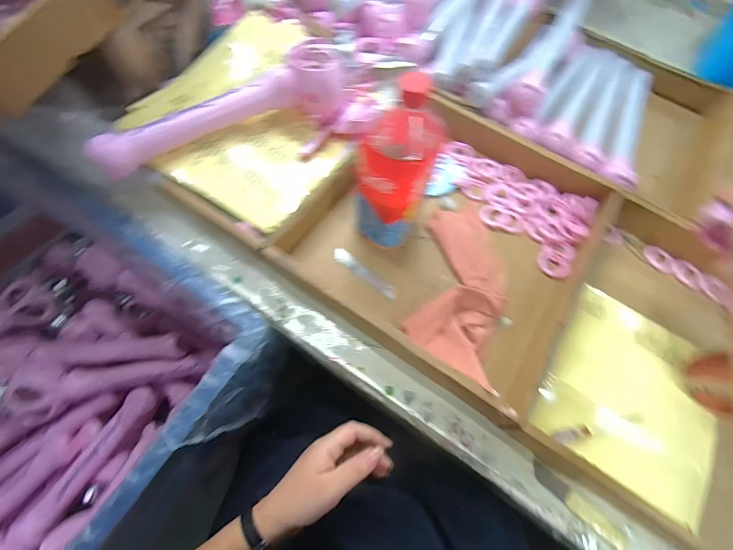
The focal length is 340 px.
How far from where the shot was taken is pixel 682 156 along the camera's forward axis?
1.802 feet

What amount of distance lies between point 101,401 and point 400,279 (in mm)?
588

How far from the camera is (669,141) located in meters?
0.57

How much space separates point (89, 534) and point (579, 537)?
1.586 feet

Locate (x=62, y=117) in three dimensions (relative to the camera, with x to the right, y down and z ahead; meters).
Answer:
(-0.358, -0.186, 0.404)

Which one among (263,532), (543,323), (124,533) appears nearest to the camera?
(263,532)

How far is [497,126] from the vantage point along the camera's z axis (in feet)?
1.73

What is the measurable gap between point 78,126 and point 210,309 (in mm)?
283

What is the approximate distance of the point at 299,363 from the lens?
61.0 cm

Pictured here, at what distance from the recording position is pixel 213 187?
444 millimetres

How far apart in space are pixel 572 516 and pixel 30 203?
0.93 m

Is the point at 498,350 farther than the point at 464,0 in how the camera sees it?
No

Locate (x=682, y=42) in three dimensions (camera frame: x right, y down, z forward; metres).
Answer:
(0.659, -0.484, 0.714)

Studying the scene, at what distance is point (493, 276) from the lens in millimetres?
458

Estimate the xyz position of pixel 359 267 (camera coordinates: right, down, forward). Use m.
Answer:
(-0.010, -0.011, 0.464)

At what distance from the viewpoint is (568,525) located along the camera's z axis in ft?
1.19

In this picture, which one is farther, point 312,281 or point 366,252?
point 366,252

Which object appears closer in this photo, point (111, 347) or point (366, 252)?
point (366, 252)

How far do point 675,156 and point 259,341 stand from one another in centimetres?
70.0

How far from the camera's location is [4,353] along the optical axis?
0.59m

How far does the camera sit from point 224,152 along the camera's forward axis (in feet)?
1.51

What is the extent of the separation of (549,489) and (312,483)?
0.866 ft

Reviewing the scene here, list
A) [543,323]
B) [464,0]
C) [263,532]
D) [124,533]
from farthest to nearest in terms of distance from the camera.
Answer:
[464,0] > [543,323] > [124,533] > [263,532]
